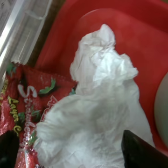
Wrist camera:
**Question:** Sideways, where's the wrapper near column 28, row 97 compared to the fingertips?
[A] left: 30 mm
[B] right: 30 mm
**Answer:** A

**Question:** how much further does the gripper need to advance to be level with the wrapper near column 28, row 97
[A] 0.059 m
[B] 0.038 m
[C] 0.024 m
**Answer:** C

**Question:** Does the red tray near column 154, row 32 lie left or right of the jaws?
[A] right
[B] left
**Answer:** A

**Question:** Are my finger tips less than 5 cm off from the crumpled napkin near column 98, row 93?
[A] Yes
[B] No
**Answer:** A

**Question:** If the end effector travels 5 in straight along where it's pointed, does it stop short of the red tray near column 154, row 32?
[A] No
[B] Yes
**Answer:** A

